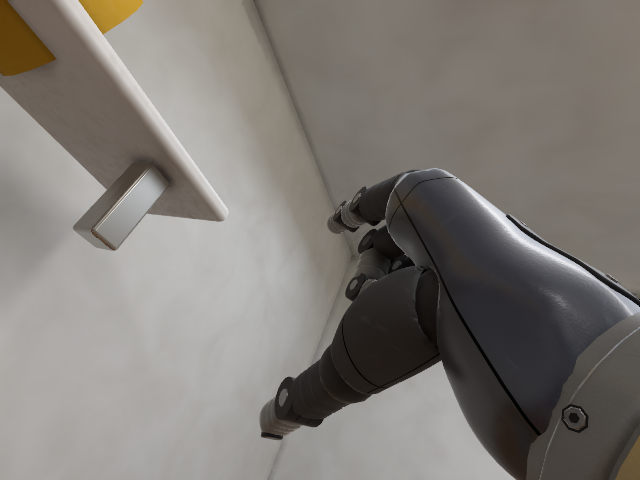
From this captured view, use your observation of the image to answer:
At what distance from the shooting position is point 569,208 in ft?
7.764

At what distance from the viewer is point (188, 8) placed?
1.622 meters

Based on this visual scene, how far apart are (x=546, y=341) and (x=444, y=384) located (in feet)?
10.138

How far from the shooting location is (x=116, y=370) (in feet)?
4.896

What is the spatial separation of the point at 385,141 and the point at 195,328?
1.736m

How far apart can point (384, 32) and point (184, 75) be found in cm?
107.9

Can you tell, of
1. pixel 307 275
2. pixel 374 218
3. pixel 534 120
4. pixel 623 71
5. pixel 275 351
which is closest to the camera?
pixel 374 218

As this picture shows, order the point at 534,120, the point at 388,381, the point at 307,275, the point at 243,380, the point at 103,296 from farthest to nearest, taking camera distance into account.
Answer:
1. the point at 307,275
2. the point at 243,380
3. the point at 534,120
4. the point at 103,296
5. the point at 388,381

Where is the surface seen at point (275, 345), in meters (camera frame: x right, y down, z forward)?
(-0.336, 0.796, 2.628)

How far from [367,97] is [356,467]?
2.644 metres

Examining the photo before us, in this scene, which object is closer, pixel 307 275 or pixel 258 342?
pixel 258 342

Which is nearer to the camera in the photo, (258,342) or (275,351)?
(258,342)

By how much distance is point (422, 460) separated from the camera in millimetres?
2514

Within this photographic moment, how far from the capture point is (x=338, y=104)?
7.746 ft

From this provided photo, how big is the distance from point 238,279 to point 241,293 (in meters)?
0.102

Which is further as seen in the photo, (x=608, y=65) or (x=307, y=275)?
(x=307, y=275)

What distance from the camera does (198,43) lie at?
1.694 metres

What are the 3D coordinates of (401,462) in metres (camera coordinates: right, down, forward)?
(0.595, 1.624, 2.543)

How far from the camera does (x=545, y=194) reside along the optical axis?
2.346m

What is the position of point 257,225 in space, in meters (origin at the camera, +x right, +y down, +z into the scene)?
(-0.407, -0.094, 2.270)

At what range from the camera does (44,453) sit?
1273 millimetres

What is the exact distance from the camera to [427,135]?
2.307 metres

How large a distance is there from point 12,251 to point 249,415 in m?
1.824
